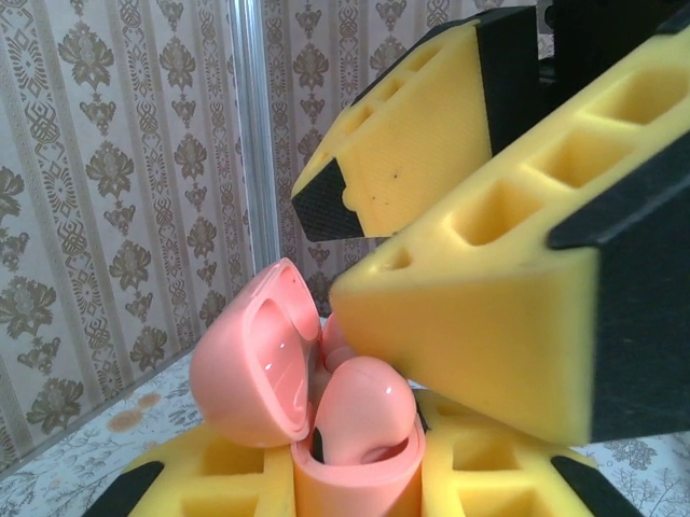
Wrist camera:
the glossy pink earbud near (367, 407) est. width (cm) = 1.5
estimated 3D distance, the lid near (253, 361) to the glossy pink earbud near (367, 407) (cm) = 1.7
